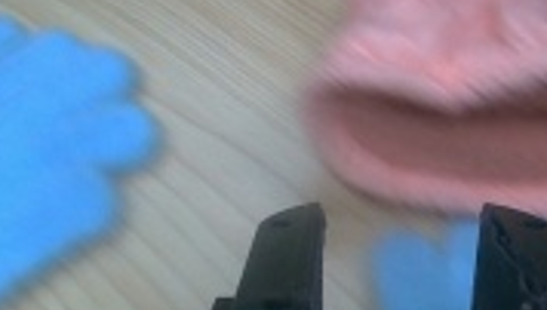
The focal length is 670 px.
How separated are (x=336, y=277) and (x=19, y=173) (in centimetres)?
8.8

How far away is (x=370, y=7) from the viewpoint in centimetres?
17.5

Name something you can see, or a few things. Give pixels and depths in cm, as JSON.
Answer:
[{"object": "pink cuff", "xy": [499, 121], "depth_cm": 16.7}]

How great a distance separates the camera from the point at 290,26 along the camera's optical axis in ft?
0.746

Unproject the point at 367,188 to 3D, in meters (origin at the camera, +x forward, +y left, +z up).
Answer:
(0.176, -0.025, -0.009)

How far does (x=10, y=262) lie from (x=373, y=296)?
9.2cm

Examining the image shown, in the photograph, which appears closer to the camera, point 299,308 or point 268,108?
point 299,308

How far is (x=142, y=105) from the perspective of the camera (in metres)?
0.208

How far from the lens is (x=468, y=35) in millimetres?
160

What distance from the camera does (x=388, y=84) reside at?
0.157m

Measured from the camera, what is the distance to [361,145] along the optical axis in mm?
174

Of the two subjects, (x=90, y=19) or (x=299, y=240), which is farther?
(x=90, y=19)

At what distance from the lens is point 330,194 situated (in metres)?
0.190

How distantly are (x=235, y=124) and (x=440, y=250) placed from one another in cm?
7.2

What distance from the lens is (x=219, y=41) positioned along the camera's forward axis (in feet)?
0.732

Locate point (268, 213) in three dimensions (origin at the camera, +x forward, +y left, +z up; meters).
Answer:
(0.187, 0.001, -0.017)

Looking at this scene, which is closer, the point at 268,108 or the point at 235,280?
the point at 235,280
